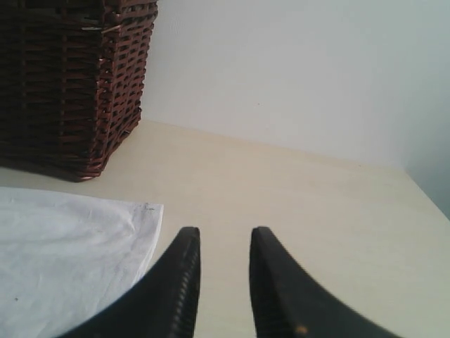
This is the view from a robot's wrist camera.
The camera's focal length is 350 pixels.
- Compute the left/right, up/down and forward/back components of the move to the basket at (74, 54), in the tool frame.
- The TCP reaches the basket at (74, 54) after a tool-frame translation of 15.9 centimetres to the left, 4.2 centimetres up and 29.6 centimetres forward.
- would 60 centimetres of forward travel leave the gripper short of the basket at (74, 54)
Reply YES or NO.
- NO.
